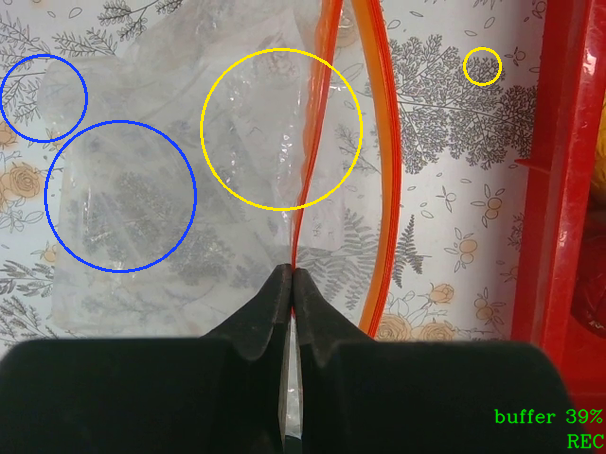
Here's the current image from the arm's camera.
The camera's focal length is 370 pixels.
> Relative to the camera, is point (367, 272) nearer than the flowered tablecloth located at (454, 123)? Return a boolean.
false
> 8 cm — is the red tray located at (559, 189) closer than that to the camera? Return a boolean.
false
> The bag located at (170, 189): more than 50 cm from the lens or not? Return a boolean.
false
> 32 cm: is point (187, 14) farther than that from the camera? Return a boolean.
false
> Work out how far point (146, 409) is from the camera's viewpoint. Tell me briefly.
Roughly 2.9 cm.
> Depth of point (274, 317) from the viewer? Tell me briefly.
Roughly 9.1 cm.
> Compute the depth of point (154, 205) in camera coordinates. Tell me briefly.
The depth is 29.8 cm.
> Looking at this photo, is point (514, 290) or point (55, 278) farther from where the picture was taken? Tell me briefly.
Point (55, 278) lies farther out.
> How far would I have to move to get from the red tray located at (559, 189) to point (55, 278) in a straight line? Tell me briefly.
38.6 cm or so.
